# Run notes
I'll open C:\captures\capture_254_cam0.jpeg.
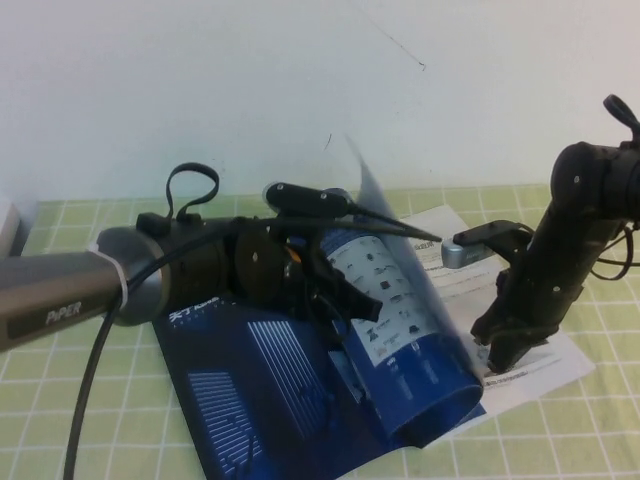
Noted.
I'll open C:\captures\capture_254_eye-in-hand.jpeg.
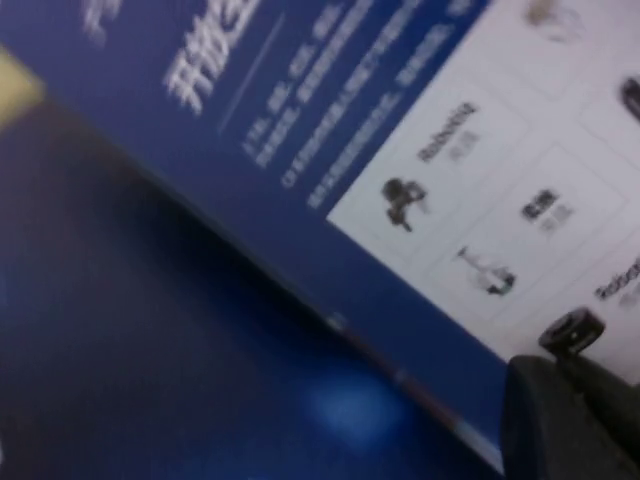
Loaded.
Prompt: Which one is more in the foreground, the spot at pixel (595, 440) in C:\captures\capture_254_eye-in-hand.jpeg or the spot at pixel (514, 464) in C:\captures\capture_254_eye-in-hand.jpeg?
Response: The spot at pixel (595, 440) in C:\captures\capture_254_eye-in-hand.jpeg.

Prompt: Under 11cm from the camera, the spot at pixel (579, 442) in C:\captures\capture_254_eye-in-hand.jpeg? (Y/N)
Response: Y.

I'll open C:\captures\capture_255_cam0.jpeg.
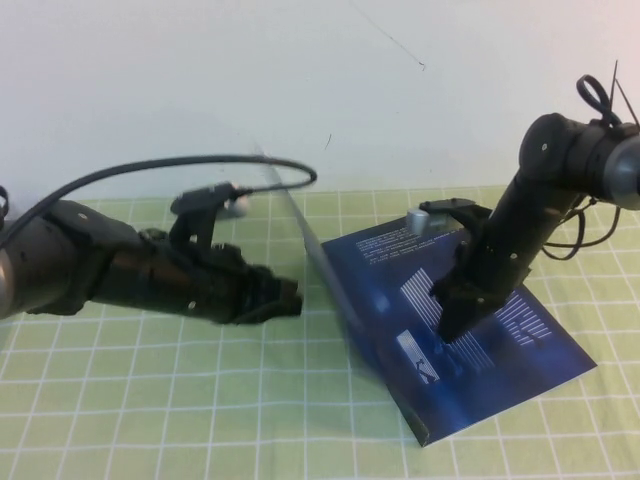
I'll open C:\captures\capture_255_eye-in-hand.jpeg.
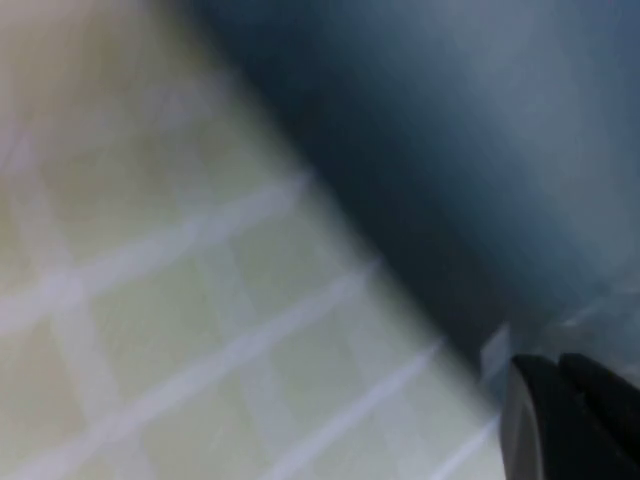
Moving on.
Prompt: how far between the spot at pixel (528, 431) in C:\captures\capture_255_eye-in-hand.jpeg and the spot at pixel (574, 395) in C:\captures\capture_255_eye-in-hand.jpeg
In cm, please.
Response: 1cm.

